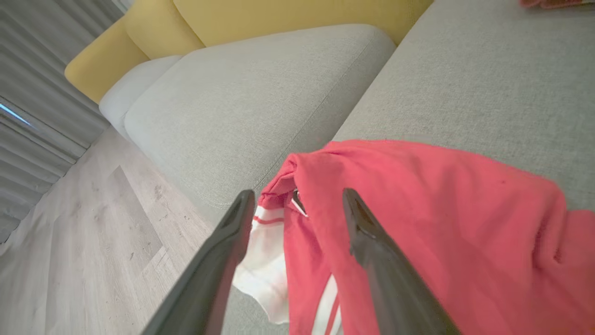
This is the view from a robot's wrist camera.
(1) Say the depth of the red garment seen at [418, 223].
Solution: around 12 centimeters
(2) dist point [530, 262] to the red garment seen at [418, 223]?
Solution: around 6 centimeters
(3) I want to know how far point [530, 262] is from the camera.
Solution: around 11 centimeters
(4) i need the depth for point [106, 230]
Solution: around 123 centimeters
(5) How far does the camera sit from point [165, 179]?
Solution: around 123 centimeters
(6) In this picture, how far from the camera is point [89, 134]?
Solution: around 249 centimeters
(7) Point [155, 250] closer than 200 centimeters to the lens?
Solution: yes
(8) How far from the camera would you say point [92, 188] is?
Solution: around 171 centimeters
